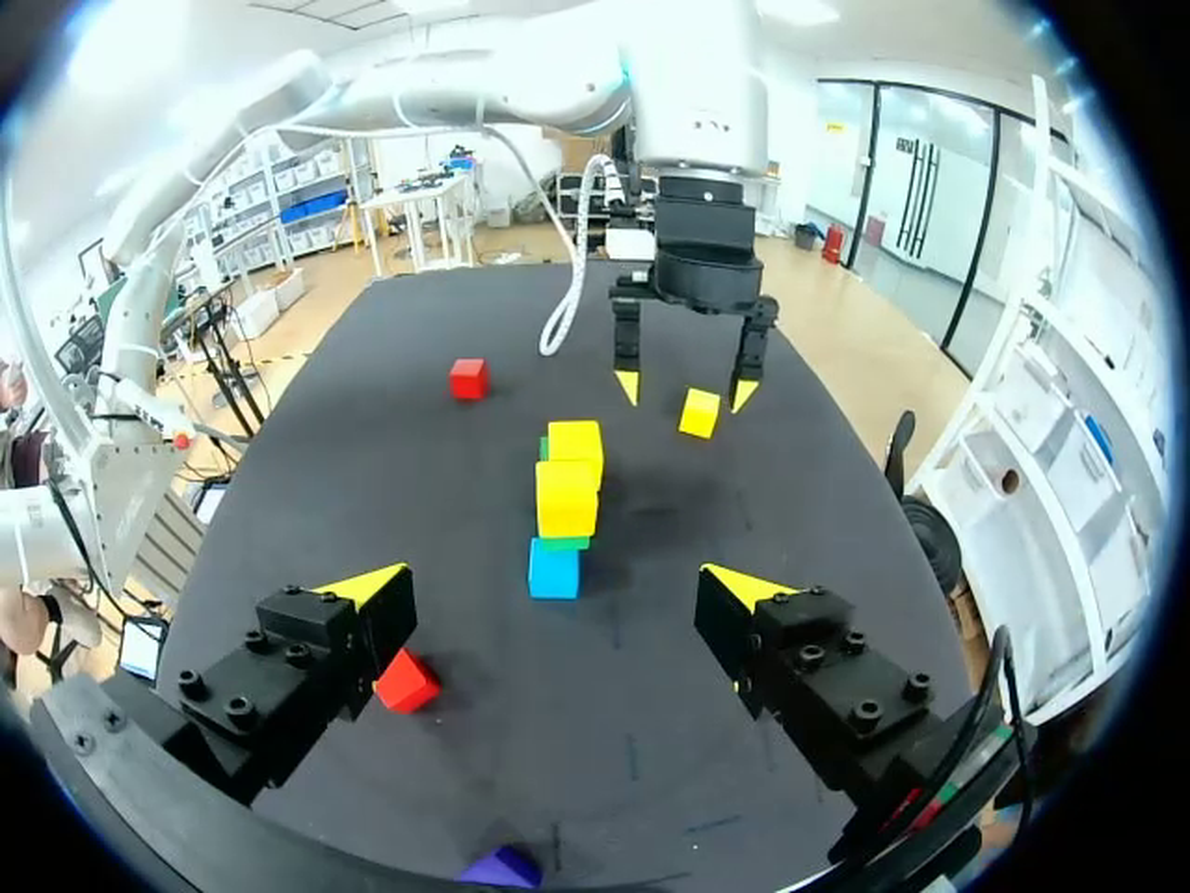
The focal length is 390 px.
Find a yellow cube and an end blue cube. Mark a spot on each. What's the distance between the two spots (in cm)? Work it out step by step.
Yellow cube: pixel (577, 441), depth ≈ 22.1 cm
End blue cube: pixel (551, 568), depth ≈ 22.9 cm
Offset across the image ≈ 7.9 cm
Depth offset = 22.9 − 22.1 = 0.8 cm
Straight-line distance = √(offset across the image² + depth offset²) = √(7.9² + 0.8²) = 7.9 cm
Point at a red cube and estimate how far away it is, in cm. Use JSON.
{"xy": [406, 687], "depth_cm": 16.7}
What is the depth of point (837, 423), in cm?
36.4
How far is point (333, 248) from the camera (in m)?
3.457
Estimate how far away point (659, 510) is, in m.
0.293
